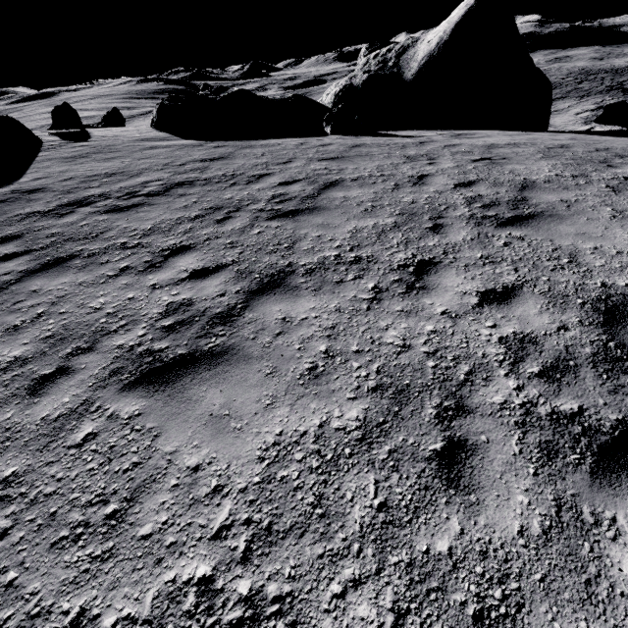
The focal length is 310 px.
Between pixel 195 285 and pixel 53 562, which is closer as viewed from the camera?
pixel 53 562

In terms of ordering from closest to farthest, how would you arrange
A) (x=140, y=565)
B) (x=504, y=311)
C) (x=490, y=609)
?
(x=490, y=609), (x=140, y=565), (x=504, y=311)

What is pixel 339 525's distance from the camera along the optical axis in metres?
2.15

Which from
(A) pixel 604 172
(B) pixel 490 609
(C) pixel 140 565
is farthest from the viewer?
(A) pixel 604 172

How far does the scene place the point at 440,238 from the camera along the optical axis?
5.13 metres

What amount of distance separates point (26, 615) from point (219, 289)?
340cm

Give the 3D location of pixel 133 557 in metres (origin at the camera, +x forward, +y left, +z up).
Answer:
(2.11, 1.21, -1.64)

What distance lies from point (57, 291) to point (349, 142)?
9830mm

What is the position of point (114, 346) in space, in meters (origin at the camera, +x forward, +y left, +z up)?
(3.75, 2.39, -0.39)

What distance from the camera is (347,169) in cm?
849

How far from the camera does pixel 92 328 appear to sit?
160 inches

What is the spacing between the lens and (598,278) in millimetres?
3988

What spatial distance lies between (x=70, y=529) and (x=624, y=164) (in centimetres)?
1203

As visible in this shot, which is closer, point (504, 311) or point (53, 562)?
point (53, 562)

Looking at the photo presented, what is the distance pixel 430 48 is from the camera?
17.0 metres

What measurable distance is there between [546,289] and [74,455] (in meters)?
5.32

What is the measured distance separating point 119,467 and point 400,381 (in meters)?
2.56

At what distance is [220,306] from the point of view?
4.19 m

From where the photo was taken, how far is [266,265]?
491 centimetres

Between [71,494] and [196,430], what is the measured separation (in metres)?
1.00

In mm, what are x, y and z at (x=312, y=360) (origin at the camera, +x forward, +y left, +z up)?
(3316, 16, -492)

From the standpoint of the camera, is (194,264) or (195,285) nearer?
(195,285)

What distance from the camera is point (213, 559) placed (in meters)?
2.06
